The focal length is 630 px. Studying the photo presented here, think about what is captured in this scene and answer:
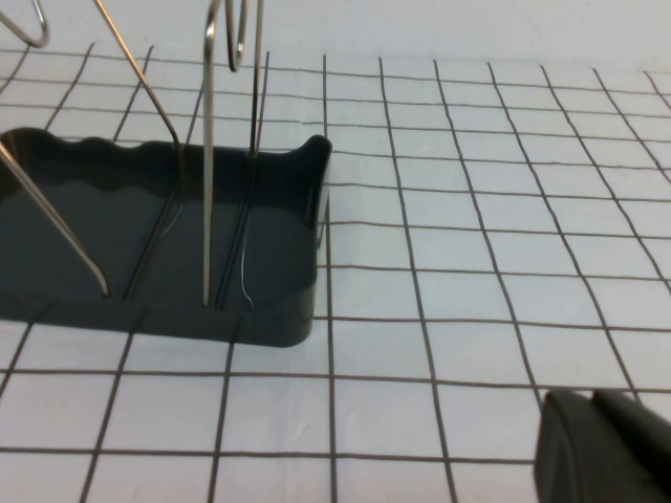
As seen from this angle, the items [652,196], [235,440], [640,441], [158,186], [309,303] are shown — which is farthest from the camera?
[652,196]

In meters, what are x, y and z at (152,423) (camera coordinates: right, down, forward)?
(-0.078, 0.069, 0.277)

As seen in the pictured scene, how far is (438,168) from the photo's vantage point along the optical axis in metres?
0.444

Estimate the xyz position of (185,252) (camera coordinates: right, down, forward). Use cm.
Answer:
(-8.4, -0.8, 36.0)

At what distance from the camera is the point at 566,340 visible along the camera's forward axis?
0.334 m

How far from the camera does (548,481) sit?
11.0 centimetres

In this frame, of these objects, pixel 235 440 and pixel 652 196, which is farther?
pixel 652 196

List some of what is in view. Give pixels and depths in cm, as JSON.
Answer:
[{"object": "rack", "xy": [157, 314], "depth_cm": 30.4}]

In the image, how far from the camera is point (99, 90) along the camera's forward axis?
49.0cm

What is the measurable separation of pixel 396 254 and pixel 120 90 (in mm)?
266

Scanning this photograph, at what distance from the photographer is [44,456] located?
0.860ft

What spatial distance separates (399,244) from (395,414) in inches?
4.73

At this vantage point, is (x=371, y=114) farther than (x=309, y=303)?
Yes

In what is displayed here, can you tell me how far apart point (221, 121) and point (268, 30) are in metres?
0.124

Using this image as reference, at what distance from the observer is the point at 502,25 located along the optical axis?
0.555 m

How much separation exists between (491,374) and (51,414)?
20.2 cm

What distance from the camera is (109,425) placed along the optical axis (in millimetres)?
275

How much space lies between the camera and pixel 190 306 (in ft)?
1.081
